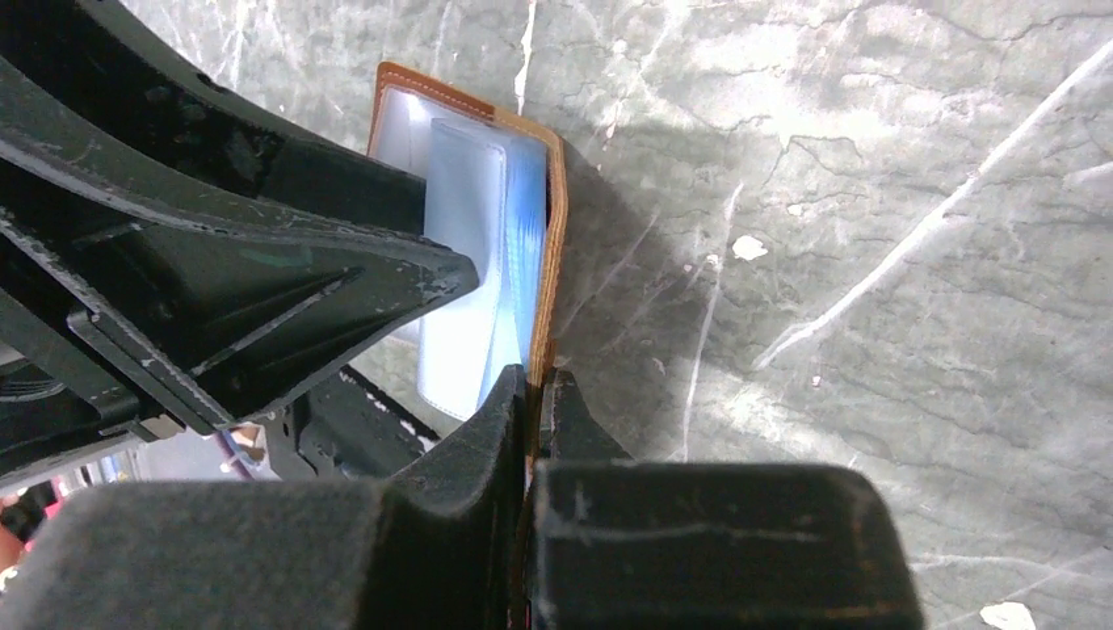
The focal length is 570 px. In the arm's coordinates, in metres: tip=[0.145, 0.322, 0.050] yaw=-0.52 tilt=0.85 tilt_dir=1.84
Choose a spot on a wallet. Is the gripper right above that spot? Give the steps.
Wallet: at (431, 117)
Spot straight below the gripper: (630, 340)
Error right in the image: about -0.060 m
Error up in the image: about 0.067 m
Image right, in the arm's axes = (cos(yaw), sin(yaw)) = (cos(-0.52), sin(-0.52)) = (0.868, -0.497)
Image up, in the arm's axes = (-sin(yaw), cos(yaw)) = (0.497, 0.868)
Move = error right * image right + error up * image up = -0.060 * (0.868, -0.497) + 0.067 * (0.497, 0.868) = (-0.019, 0.088) m
Target = tip + move = (0.145, 0.322) + (-0.019, 0.088) = (0.126, 0.410) m
Distance to move = sqrt((-0.019)^2 + 0.088^2) = 0.090 m
Lined up (within 0.02 m)? 0.090 >= 0.02, so no
